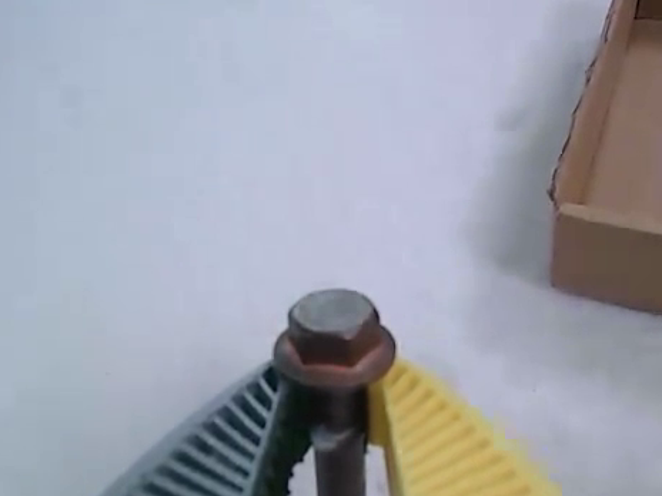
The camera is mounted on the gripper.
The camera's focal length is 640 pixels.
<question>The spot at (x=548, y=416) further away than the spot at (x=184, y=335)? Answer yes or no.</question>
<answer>No.</answer>
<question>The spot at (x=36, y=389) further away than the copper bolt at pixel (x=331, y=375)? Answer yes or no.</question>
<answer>Yes.</answer>
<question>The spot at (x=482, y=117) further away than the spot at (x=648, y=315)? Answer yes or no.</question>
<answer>Yes.</answer>
